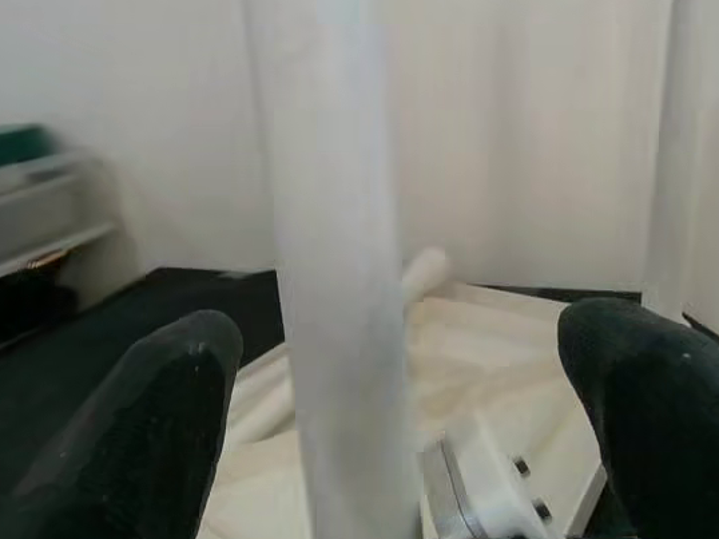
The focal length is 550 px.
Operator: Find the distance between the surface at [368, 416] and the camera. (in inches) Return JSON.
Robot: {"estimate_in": 4.3}
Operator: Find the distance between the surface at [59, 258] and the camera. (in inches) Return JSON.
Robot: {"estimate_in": 38.9}
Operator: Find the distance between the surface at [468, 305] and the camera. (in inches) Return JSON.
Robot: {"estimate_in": 31.5}
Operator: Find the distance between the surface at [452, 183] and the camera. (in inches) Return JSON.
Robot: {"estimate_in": 31.9}
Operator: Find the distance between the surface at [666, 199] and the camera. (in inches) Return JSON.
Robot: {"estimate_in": 21.9}
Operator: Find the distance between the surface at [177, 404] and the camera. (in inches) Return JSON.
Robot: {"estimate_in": 2.9}
